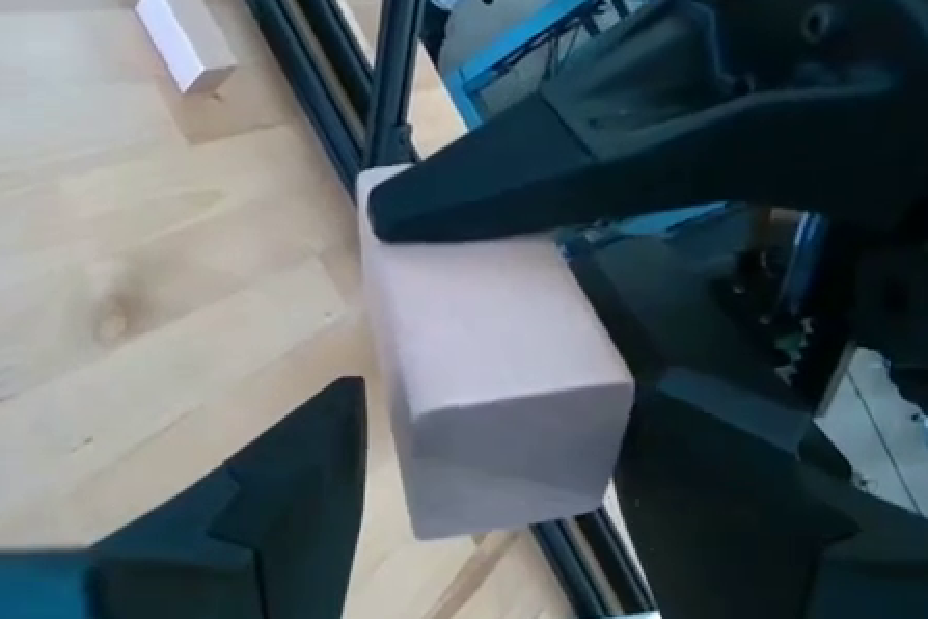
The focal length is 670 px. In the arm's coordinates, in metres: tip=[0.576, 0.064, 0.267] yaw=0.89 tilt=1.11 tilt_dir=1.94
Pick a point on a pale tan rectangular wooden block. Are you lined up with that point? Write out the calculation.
Pale tan rectangular wooden block: at (183, 28)
Going straight down, the gripper lands at: (490, 416)
Error right in the picture ≈ 0.004 m
Error up in the picture ≈ 0.313 m
Picture right, in the arm's axes = (cos(yaw), sin(yaw)) = (cos(0.89), sin(0.89)) = (0.629, 0.777)
Picture up, in the arm's axes = (-sin(yaw), cos(yaw)) = (-0.777, 0.629)
Move = error right × picture right + error up × picture up = 0.004 × (0.629, 0.777) + 0.313 × (-0.777, 0.629) = (-0.241, 0.200) m
Goal = tip + move = (0.576, 0.064) + (-0.241, 0.200) = (0.335, 0.264) m
Distance to move = √((-0.241)² + 0.200²) = 0.313 m
Lined up (within 0.02 m)? 0.313 ≥ 0.02, so no
